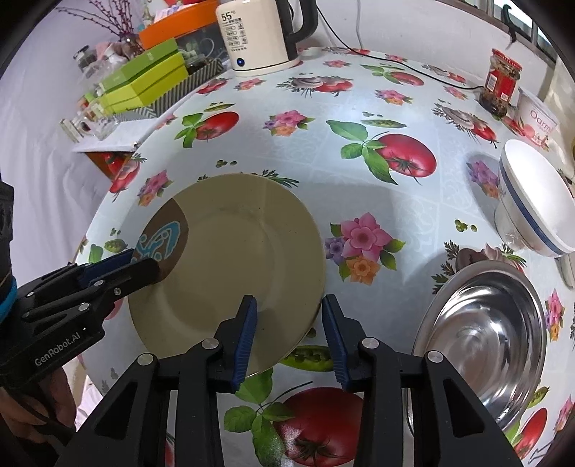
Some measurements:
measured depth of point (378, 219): 6.5 in
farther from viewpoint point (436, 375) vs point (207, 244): point (207, 244)
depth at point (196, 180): 8.7 in
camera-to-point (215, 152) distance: 9.3 in
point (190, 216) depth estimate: 6.4 in
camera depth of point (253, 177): 6.2 in
